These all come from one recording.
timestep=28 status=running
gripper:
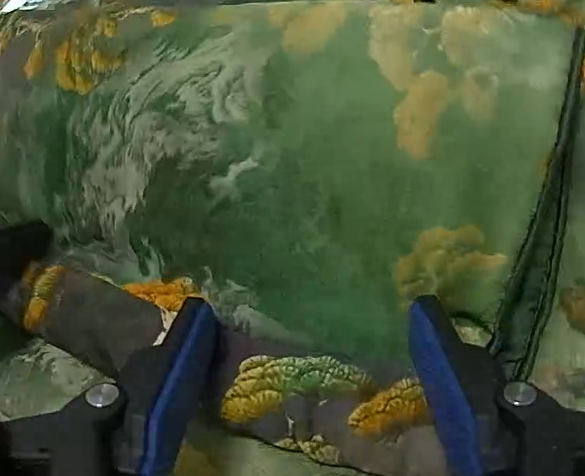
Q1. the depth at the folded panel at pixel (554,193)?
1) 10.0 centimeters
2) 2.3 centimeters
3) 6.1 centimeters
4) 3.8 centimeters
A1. 1)

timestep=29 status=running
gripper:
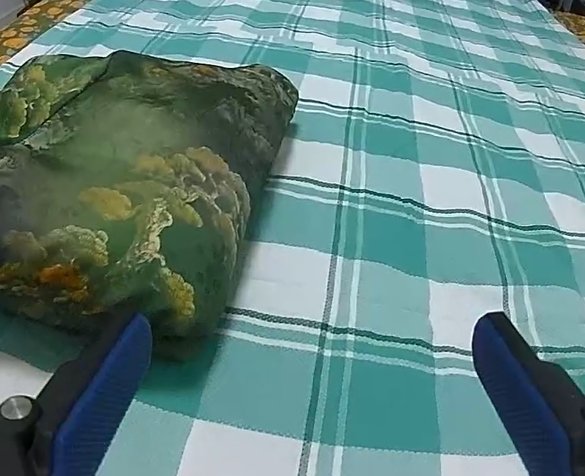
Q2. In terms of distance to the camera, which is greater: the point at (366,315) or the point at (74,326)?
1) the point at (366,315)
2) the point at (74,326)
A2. 1)

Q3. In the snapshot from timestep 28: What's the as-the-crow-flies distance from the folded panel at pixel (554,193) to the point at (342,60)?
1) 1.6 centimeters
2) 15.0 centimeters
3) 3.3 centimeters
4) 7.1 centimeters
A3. 4)

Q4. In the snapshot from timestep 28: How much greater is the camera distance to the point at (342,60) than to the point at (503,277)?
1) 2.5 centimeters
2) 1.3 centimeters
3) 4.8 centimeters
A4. 1)

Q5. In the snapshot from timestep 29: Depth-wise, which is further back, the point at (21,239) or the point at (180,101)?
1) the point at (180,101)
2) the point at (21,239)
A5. 1)

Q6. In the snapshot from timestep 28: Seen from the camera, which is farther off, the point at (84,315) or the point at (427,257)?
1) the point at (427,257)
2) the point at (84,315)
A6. 2)

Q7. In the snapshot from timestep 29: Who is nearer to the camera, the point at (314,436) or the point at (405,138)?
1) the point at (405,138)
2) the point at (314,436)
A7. 2)

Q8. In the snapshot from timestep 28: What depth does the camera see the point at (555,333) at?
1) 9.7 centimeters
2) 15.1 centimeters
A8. 1)

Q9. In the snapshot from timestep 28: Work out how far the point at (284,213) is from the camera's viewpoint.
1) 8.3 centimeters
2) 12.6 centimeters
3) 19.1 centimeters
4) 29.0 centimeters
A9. 2)

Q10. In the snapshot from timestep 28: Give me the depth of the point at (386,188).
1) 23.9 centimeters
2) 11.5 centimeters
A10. 2)

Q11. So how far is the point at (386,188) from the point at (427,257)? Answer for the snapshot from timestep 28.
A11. 2.1 centimeters.

